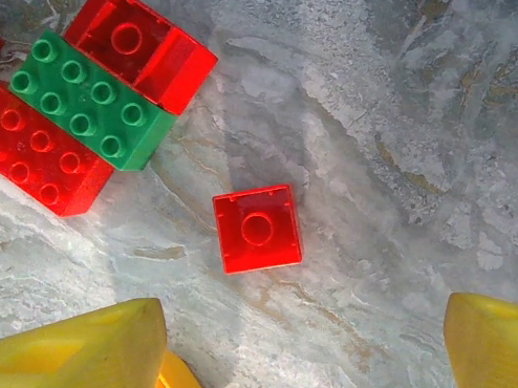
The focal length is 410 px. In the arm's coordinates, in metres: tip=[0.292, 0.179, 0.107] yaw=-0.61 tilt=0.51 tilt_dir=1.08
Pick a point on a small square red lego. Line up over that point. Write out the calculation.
Small square red lego: pixel (257, 228)
Spot straight below the gripper: (319, 252)
Error right in the picture ~ -0.024 m
Error up in the picture ~ 0.014 m
Picture right, in the arm's axes = (cos(yaw), sin(yaw)) = (cos(-0.61), sin(-0.61)) = (0.820, -0.573)
Picture up, in the arm's axes = (-sin(yaw), cos(yaw)) = (0.573, 0.820)
Move = error right * picture right + error up * picture up = -0.024 * (0.820, -0.573) + 0.014 * (0.573, 0.820) = (-0.012, 0.025) m
Target = tip + move = (0.292, 0.179) + (-0.012, 0.025) = (0.280, 0.204) m
Distance to move = sqrt((-0.012)**2 + 0.025**2) = 0.028 m
Already lined up (within 0.02 m)? 0.028 >= 0.02, so no
